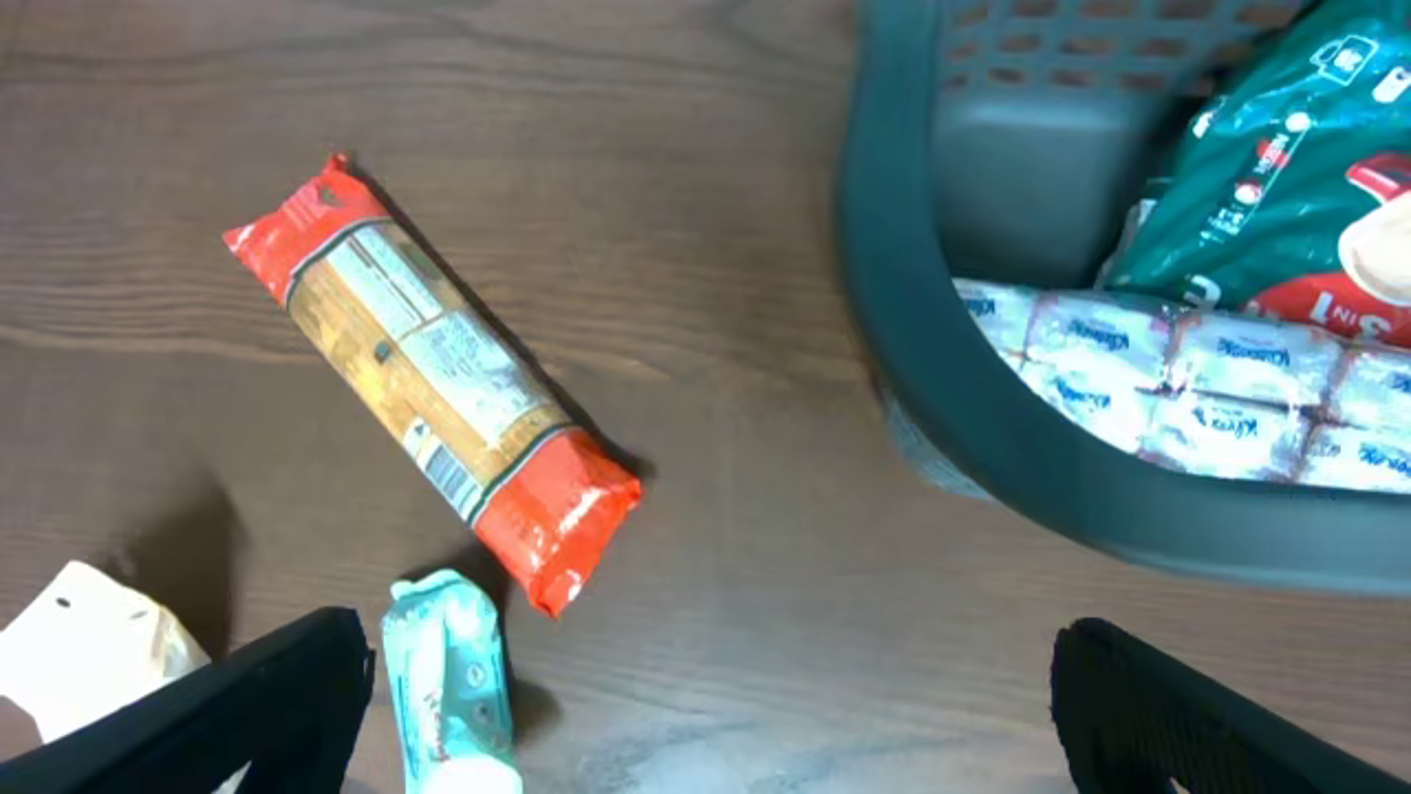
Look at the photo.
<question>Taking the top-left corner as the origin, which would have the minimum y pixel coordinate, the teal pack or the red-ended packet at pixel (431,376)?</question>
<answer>the red-ended packet</answer>
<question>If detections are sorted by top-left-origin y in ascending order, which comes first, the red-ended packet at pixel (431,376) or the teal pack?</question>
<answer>the red-ended packet</answer>
